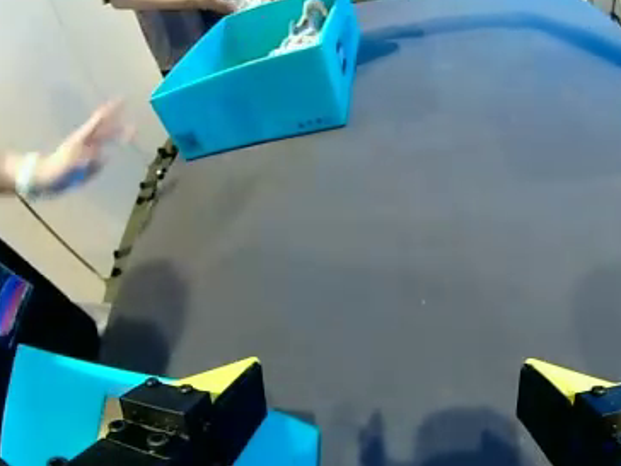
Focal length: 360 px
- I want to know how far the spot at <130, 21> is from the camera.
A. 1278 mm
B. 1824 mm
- B
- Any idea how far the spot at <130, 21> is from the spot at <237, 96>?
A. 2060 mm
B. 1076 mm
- A
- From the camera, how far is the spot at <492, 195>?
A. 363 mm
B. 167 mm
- A
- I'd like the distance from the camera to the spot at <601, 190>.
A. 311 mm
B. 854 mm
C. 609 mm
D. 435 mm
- A
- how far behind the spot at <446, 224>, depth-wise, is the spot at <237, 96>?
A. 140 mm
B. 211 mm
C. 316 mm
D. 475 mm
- A
